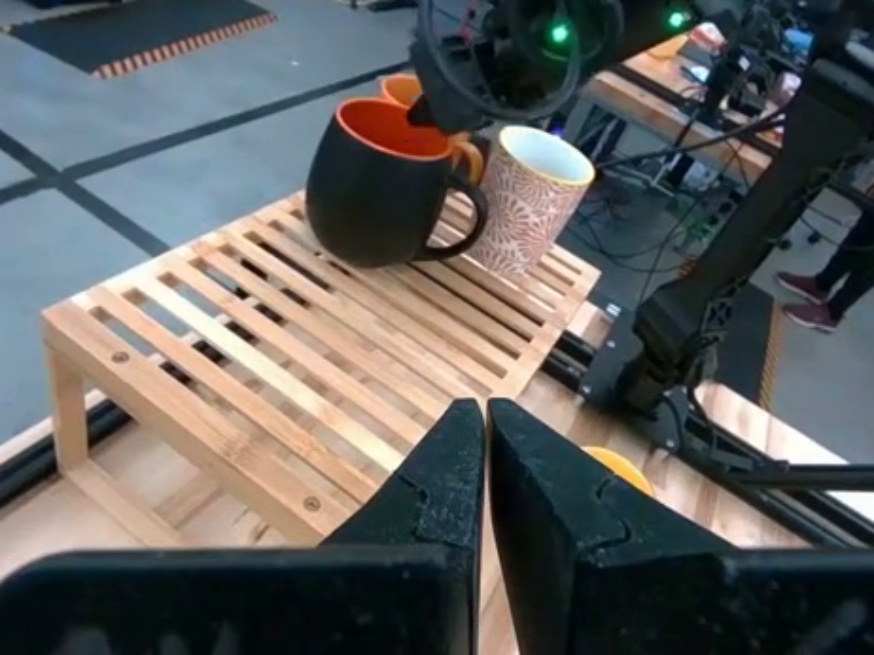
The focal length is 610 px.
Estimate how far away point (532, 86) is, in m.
0.376
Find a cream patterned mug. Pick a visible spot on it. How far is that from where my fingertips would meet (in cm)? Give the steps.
Where the fingertips would meet: at (484, 428), depth ≈ 11.0 cm
Cream patterned mug: at (532, 203), depth ≈ 48.8 cm
Forward = object depth - fingertip depth = 48.8 - 11.0 = 37.8 cm
Right of the fingertips ≈ 7.4 cm
Down from the fingertips ≈ -11.3 cm
Straight-line distance = √(forward² + right² + down²) = √(37.8² + 7.4² + (-11.3)²) = 40.1 cm
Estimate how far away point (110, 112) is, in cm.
251.1
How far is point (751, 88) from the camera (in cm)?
185.0
